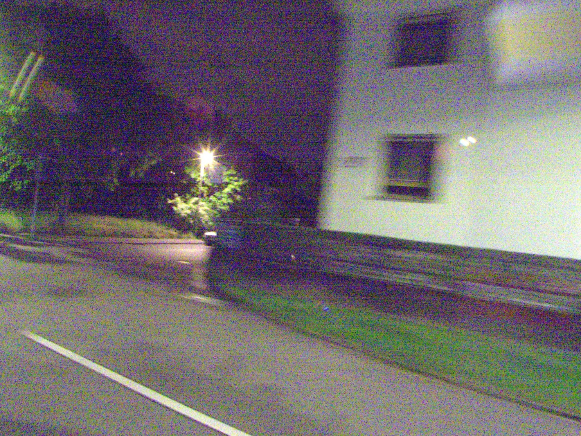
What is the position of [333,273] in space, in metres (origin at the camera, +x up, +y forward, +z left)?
(-1.09, 7.94, -0.86)

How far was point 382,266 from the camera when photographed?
24.8ft

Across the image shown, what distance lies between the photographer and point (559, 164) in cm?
792

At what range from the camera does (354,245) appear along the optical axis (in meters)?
7.83

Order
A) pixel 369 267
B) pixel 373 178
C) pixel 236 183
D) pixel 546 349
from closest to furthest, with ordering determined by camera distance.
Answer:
pixel 546 349
pixel 369 267
pixel 373 178
pixel 236 183

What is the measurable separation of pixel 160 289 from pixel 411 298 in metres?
5.21

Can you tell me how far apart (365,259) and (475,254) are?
6.19ft

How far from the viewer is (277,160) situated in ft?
219

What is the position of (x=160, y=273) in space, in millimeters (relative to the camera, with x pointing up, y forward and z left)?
(-1542, 10810, 3750)

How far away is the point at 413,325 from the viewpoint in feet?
22.4

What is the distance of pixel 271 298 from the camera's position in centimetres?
793

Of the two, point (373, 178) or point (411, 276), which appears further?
point (373, 178)

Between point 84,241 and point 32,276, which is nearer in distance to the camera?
point 32,276

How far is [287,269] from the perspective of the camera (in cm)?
820

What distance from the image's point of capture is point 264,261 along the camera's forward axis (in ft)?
29.1

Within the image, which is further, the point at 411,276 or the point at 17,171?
the point at 17,171

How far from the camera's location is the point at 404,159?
31.1ft

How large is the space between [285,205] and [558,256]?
8.30 metres

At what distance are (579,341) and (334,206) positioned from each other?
16.8 feet

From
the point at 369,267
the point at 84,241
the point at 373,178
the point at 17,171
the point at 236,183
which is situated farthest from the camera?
the point at 236,183

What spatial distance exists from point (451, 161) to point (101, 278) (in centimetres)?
824

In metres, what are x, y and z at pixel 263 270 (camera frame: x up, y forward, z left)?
(-1.13, 8.53, 0.61)

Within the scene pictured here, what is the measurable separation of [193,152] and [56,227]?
15.7 meters
